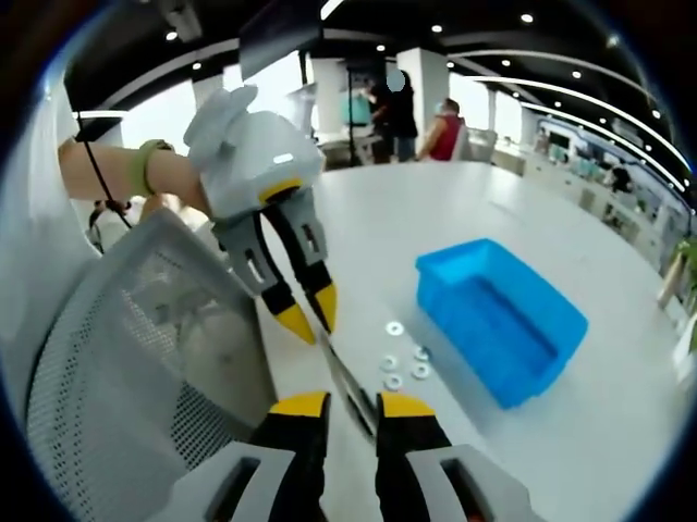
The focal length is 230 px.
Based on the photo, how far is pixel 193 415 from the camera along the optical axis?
0.150 metres

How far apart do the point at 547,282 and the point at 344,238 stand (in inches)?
11.63

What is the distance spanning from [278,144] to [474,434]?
24.0 centimetres

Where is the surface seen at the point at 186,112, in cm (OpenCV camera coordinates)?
(-268.6, -272.3, 229.4)

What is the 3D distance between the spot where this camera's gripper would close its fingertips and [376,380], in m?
0.063

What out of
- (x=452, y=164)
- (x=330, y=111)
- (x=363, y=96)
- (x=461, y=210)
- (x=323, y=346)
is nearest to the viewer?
(x=323, y=346)

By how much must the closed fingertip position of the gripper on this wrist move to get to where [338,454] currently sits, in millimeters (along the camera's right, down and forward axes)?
(-13, 66, 7)

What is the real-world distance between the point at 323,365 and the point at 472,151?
5.781 ft

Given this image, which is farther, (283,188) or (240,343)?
(240,343)

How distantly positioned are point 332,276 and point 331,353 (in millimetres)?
113

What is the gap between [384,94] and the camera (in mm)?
1609

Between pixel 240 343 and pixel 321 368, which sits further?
pixel 240 343

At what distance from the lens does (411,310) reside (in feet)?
0.789

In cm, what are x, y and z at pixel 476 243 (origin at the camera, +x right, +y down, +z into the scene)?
(15.0, -4.3, 24.5)

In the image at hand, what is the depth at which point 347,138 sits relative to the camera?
1.910 meters

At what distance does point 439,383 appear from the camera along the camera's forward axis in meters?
0.173

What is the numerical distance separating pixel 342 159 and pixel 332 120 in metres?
1.595

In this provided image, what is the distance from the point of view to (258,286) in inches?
6.64

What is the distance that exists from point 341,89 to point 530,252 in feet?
6.746

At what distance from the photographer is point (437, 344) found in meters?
0.204

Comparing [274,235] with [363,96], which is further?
[363,96]

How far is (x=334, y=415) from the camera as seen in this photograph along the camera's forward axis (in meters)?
0.158

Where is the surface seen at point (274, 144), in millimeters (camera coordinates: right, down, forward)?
(-42, -74, 106)

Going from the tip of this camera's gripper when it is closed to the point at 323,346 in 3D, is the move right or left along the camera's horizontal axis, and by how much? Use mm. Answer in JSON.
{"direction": "left", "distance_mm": 30}

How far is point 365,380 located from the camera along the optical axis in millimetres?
182

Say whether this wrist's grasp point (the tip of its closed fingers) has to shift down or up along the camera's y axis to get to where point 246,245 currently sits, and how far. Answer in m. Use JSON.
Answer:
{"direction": "up", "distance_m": 0.087}

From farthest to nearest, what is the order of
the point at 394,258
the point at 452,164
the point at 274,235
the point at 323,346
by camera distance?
the point at 452,164 → the point at 274,235 → the point at 394,258 → the point at 323,346
